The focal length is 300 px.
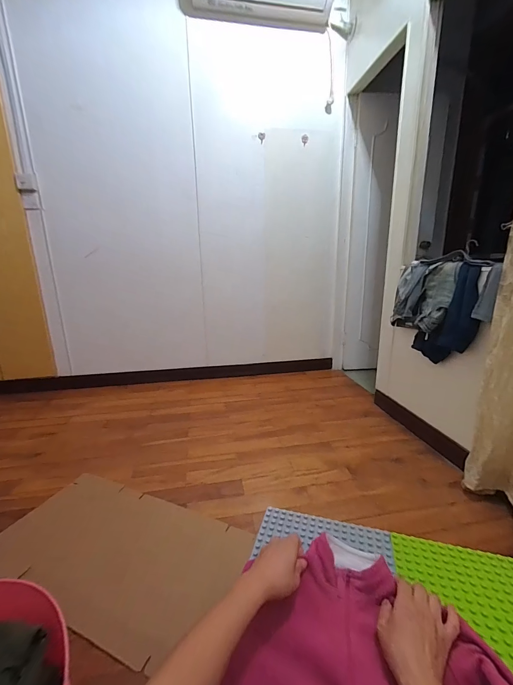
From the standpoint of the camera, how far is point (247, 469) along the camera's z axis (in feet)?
4.06

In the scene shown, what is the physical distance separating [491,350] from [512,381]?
0.351 feet

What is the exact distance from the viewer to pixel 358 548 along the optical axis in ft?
1.85

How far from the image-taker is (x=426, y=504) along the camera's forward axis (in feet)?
3.46

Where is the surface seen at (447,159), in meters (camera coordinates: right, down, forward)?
(1.300, -1.250, 2.035)

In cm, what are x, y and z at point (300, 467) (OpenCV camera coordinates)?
(18.3, 51.8, 123.7)

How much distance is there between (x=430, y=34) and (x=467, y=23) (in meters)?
0.88

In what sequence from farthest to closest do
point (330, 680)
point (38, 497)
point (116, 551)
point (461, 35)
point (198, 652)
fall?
1. point (461, 35)
2. point (38, 497)
3. point (116, 551)
4. point (330, 680)
5. point (198, 652)

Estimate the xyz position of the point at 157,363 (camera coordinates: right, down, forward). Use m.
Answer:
(-0.748, 0.160, 2.243)

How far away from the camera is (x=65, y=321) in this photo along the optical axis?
1.90 m

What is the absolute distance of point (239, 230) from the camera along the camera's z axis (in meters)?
2.01

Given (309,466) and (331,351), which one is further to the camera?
(331,351)

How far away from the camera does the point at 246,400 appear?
182.7cm

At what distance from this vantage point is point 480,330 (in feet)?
3.44

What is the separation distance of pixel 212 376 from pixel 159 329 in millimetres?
543

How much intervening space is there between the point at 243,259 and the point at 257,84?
1.00 m

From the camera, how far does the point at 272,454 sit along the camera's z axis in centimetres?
132.6

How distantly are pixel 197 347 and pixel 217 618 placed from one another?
78.85 inches

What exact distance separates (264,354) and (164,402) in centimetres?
85.5

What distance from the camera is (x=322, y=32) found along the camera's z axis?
1.72m

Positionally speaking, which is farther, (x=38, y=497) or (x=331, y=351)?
(x=331, y=351)

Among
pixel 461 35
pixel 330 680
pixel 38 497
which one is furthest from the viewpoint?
pixel 461 35

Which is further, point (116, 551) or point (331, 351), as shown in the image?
point (331, 351)
